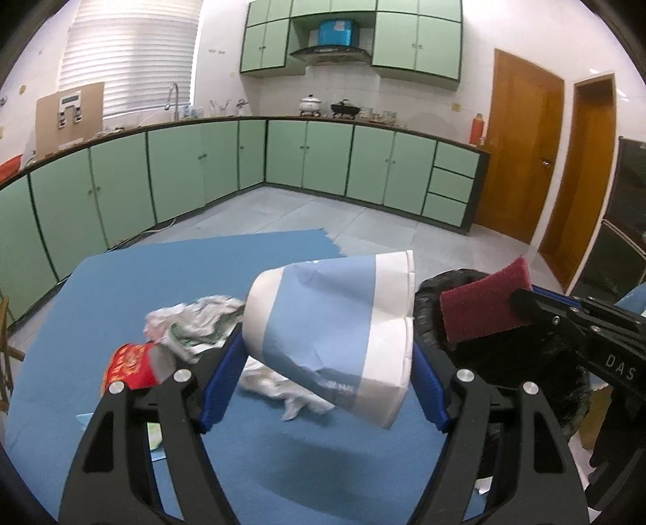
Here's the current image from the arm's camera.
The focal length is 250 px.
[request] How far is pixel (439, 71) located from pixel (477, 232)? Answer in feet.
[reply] About 5.1 ft
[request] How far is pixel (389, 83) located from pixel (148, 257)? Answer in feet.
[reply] About 8.8 ft
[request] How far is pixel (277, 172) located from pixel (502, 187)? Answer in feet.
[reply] About 8.0 ft
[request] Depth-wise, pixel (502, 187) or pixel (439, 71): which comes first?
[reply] Pixel (439, 71)
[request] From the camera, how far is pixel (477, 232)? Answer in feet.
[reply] About 6.9 ft
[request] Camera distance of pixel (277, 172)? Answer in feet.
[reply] About 8.1 ft
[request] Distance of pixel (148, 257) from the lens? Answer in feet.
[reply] About 1.2 ft
